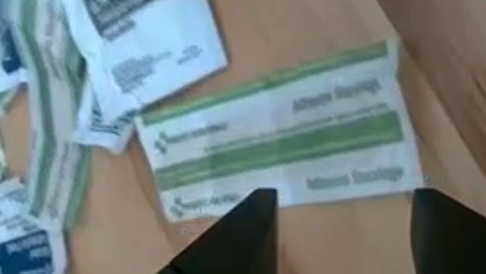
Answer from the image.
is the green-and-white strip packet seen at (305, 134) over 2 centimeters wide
Yep.

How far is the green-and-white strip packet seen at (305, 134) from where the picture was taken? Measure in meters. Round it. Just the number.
0.15

